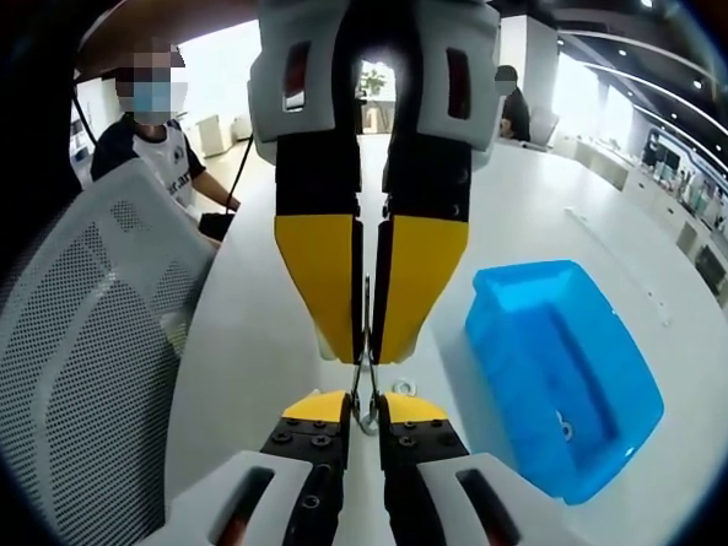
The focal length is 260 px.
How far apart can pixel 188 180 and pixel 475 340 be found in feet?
2.881

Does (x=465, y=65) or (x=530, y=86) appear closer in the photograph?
(x=465, y=65)

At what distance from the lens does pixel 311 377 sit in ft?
0.548

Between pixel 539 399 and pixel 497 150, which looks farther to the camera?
pixel 497 150

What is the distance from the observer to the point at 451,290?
0.746 ft

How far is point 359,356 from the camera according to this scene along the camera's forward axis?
79mm

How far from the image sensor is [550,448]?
8.6cm

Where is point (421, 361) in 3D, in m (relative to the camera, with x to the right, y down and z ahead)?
(0.041, 0.063, 0.176)

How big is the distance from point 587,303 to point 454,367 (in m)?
0.134

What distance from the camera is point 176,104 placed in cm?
272.8

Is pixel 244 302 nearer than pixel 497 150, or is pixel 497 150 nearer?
pixel 244 302

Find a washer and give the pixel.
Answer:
(404, 389)

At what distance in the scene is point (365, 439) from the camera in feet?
0.441

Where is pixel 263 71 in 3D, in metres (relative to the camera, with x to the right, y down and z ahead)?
(-0.030, -0.059, 0.055)

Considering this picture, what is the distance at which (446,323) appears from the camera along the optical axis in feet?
0.658

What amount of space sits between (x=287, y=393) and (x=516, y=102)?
2467 mm

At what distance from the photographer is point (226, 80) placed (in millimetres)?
2847

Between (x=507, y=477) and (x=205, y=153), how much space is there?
14.682 feet
